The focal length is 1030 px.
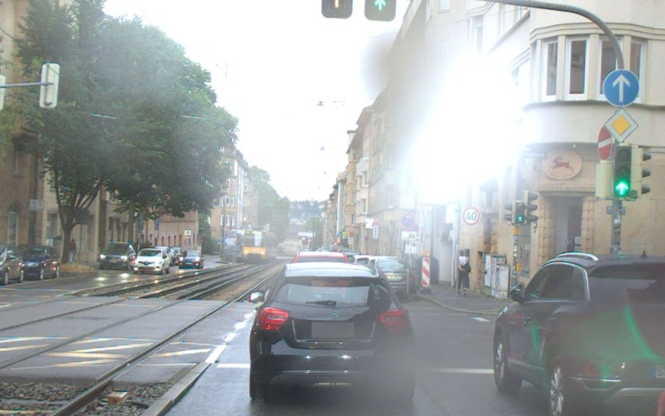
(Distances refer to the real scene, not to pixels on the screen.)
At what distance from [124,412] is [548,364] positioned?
4152 mm

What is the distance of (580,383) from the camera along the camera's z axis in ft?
28.9

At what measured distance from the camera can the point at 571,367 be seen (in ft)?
29.2

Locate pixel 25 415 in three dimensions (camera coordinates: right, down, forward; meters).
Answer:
(-3.04, 1.95, 10.14)

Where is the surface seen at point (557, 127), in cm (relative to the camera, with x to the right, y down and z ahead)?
(641, -218, 2929)

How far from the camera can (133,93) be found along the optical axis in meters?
52.4

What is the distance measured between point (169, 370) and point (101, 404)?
2156mm

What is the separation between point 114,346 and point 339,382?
600 cm

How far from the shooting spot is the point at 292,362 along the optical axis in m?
10.2

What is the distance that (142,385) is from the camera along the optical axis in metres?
11.6

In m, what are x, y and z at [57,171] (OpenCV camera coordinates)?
(-14.14, -1.81, 53.14)

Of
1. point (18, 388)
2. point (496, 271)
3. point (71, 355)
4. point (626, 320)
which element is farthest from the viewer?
point (496, 271)

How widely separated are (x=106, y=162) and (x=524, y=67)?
23.7 m

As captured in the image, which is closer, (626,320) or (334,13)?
(626,320)

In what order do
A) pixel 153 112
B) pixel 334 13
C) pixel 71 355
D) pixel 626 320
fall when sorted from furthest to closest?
1. pixel 153 112
2. pixel 334 13
3. pixel 71 355
4. pixel 626 320

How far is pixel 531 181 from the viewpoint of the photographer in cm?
3194

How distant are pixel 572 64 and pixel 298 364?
21196 millimetres

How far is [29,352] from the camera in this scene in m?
14.3

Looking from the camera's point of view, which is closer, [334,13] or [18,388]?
[18,388]

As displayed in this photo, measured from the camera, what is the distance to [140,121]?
169ft

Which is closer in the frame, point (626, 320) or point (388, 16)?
point (626, 320)

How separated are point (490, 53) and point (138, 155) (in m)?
19.1

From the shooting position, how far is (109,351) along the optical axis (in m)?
14.4
